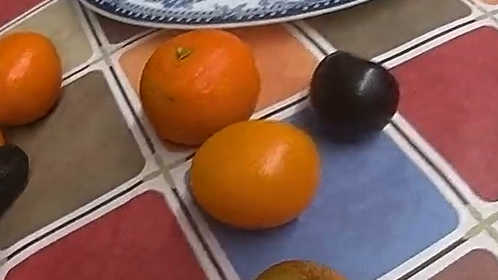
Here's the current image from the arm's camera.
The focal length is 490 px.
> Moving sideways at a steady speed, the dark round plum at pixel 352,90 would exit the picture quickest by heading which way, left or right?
Right.
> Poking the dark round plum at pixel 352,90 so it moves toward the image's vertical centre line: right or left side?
Right.
